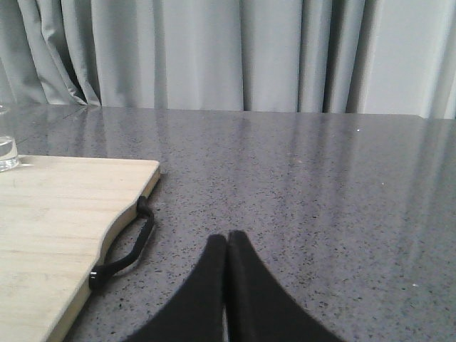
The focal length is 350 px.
(1) Looking down the gripper's axis, how far ahead of the tips is the black handle? I need it in cm. Round it.
Solution: 9
(2) Find the left/right offset of the black handle relative to the tips of the gripper. I need it in cm. Round it. Count right as positive.
Solution: -8
(3) Teleop check: in the wrist view, should I jog up or down to line up with the black handle, and how far? I need it in cm. Round it. Use signs: + is down.
Solution: 8
